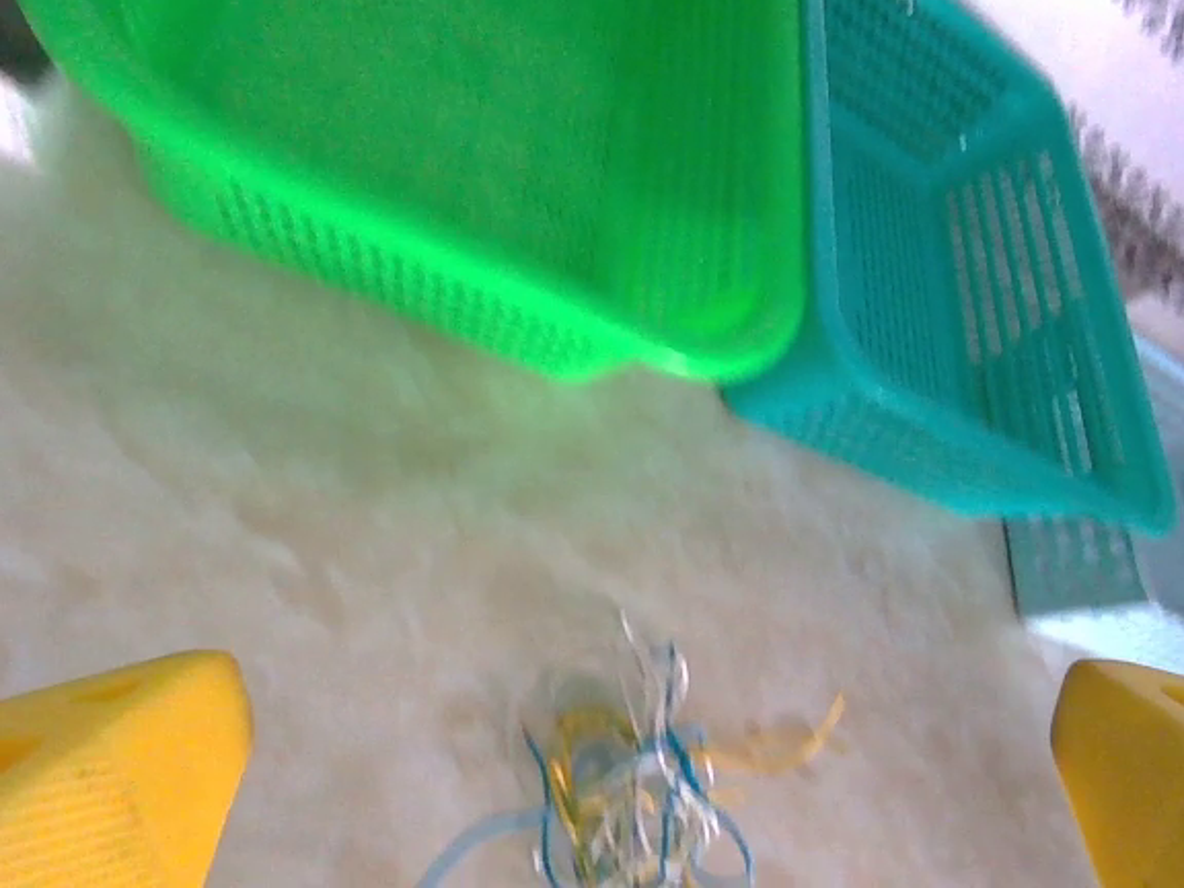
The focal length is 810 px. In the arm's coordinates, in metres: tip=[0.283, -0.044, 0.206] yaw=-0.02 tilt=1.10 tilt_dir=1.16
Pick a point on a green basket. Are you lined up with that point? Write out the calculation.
Green basket: at (508, 118)
Going straight down, the gripper lands at: (245, 785)
Error right in the image ≈ 0.048 m
Error up in the image ≈ 0.296 m
Image right, in the arm's axes = (cos(yaw), sin(yaw)) = (cos(-0.02), sin(-0.02)) = (1.000, -0.020)
Image up, in the arm's axes = (-sin(yaw), cos(yaw)) = (0.020, 1.000)
Move = error right × image right + error up × image up = 0.048 × (1.000, -0.020) + 0.296 × (0.020, 1.000) = (0.054, 0.295) m
Goal = tip + move = (0.283, -0.044) + (0.054, 0.295) = (0.337, 0.251) m
Length of the move = √(0.054² + 0.295²) = 0.300 m
Lined up (within 0.02 m)? 0.300 ≥ 0.02, so no
